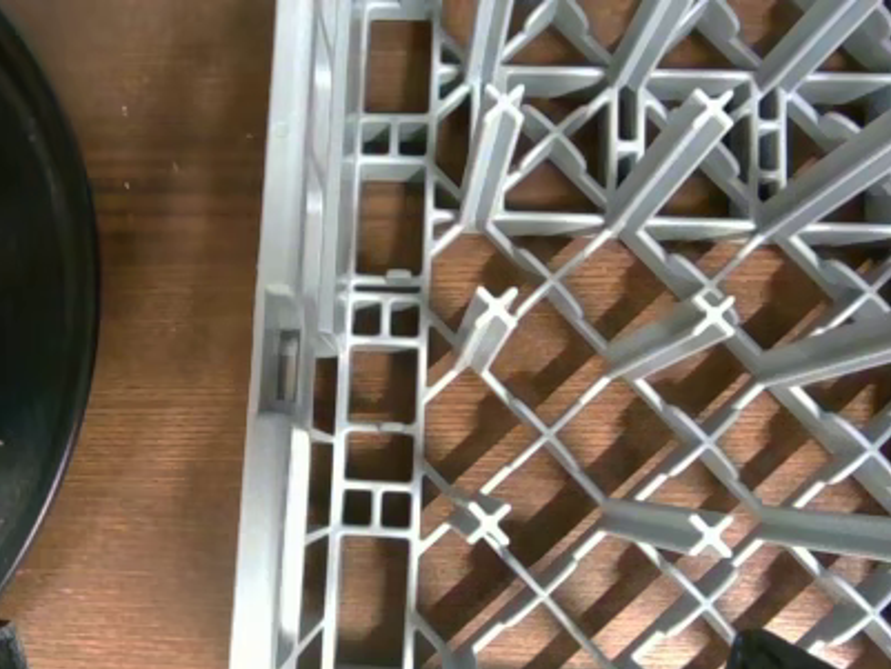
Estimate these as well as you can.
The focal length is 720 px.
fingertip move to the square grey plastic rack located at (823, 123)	16.4 centimeters to the right, 5.4 centimeters up and 20.5 centimeters forward
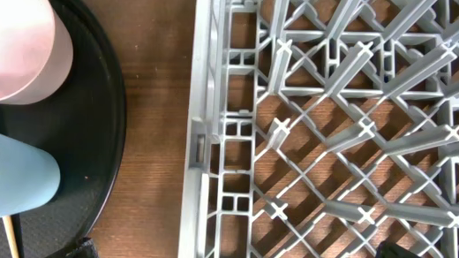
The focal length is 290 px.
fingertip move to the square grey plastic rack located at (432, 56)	13.6 centimeters to the right, 4.9 centimeters up and 13.3 centimeters forward
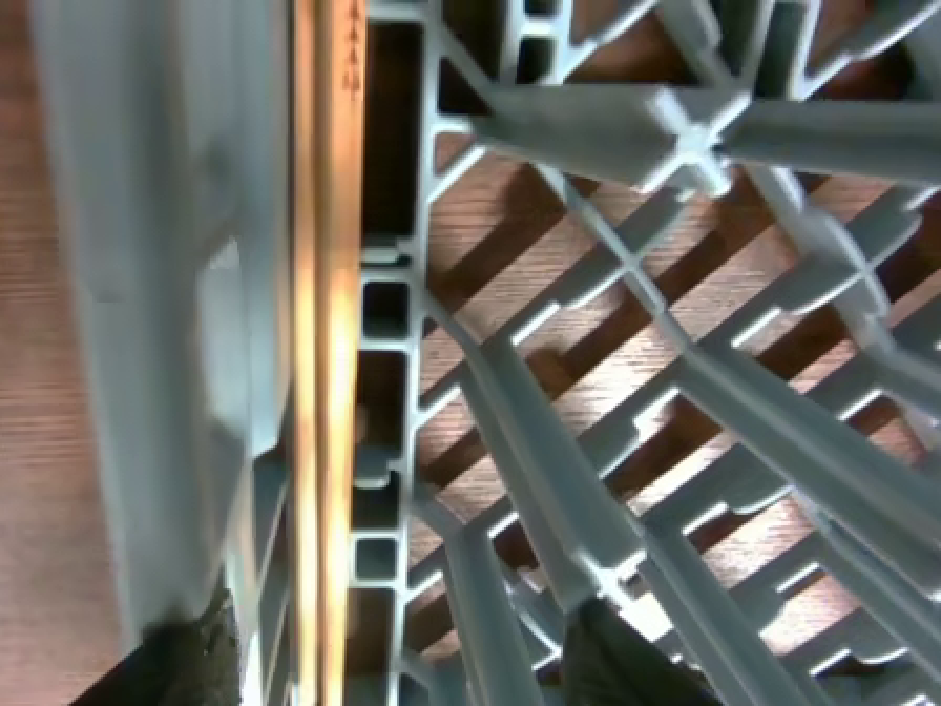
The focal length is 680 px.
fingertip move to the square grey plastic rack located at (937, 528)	7.8 centimeters to the right, 1.2 centimeters up and 0.7 centimeters forward
